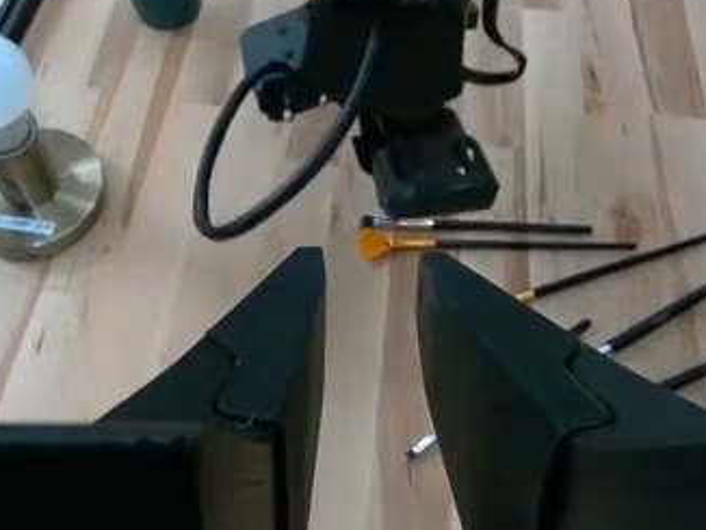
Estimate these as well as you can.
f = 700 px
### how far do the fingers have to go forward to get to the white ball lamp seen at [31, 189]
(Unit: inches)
12.8 inches.

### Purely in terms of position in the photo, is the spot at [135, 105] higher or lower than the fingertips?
Higher.

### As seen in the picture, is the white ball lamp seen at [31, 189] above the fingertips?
Yes.

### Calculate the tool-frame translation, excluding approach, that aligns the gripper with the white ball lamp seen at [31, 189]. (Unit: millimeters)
190 millimeters left, then 108 millimeters down.

